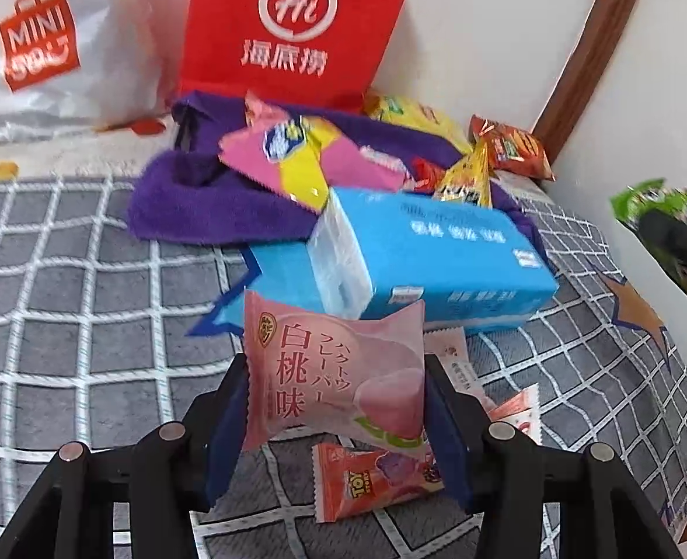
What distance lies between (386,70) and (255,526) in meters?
0.568

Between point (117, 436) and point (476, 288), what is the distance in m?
0.198

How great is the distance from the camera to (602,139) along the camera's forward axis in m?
0.539

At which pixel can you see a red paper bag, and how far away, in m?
[296,5], 0.294 m

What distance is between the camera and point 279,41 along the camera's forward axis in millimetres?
321

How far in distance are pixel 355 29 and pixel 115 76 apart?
0.262 meters

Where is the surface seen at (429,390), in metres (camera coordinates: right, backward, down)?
(0.026, -0.101, 0.033)

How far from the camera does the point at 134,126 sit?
316 mm

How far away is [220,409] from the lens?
8.4cm

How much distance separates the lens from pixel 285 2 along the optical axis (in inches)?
11.35

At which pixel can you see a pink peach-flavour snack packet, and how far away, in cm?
[334,376], 11.0 cm

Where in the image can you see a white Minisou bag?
(45, 23)

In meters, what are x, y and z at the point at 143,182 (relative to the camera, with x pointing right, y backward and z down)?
(-0.130, -0.203, -0.063)

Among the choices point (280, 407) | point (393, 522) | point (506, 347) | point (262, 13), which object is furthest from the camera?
point (262, 13)

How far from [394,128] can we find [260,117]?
0.682 feet

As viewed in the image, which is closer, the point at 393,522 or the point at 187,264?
the point at 393,522

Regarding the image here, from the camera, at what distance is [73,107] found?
257 millimetres

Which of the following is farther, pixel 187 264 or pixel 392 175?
pixel 392 175

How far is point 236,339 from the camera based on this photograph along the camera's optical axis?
0.597ft

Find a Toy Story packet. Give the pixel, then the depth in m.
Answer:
(372,475), 0.137 m

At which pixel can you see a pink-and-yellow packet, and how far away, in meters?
[284, 151], 0.225 meters

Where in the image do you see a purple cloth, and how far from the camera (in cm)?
[191, 204], 20.2 cm

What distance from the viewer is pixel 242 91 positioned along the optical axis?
352mm
